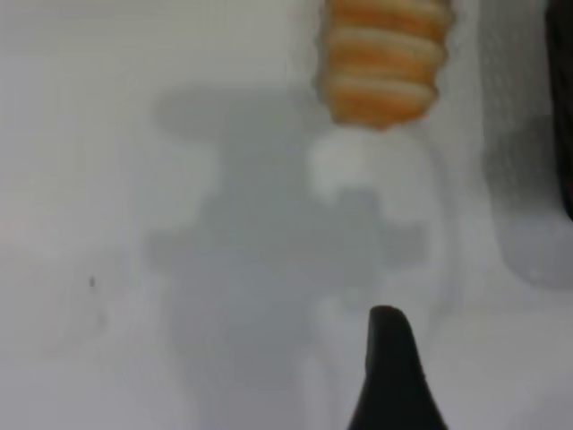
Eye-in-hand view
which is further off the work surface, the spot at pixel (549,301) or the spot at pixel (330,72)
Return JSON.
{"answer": "spot at pixel (330,72)"}
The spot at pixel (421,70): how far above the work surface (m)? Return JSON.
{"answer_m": 0.038}
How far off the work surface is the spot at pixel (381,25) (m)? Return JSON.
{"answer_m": 0.040}
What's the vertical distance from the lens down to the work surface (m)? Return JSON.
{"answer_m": 0.313}
